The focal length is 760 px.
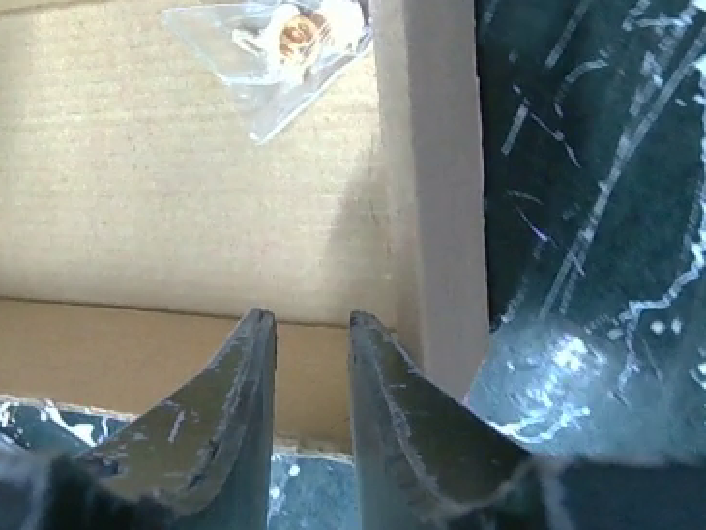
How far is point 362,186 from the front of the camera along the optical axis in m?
0.180

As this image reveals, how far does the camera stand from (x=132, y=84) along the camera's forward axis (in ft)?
0.643

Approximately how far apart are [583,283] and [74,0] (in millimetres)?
146

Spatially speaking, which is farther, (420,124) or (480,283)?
(480,283)

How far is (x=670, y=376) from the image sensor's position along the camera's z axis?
16.6cm

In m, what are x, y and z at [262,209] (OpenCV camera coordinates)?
(-0.023, -0.014, 0.192)

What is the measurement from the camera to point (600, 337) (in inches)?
6.69

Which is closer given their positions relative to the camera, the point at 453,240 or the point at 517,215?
the point at 453,240

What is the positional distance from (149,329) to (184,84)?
0.221ft

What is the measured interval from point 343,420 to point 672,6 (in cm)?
10.4

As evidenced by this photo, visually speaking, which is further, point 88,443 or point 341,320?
point 88,443

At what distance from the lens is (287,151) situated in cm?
18.4

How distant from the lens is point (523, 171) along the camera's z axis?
16.5cm

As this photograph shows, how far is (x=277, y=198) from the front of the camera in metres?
0.190

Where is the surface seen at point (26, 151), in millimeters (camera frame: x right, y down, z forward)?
(-96, -33, 217)

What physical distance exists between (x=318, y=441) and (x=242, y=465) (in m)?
0.076

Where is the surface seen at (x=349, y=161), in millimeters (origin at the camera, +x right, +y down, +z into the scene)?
(-1, -25, 179)

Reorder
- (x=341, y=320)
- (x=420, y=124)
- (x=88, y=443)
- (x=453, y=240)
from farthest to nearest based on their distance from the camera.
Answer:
(x=88, y=443) → (x=341, y=320) → (x=453, y=240) → (x=420, y=124)

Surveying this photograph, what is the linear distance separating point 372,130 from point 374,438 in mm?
101

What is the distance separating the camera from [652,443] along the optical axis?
17.3cm

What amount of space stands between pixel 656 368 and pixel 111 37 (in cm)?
15.5

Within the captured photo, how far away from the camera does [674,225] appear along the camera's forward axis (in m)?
0.157

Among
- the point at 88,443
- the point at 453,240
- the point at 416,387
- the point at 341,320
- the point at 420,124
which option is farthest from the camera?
the point at 88,443
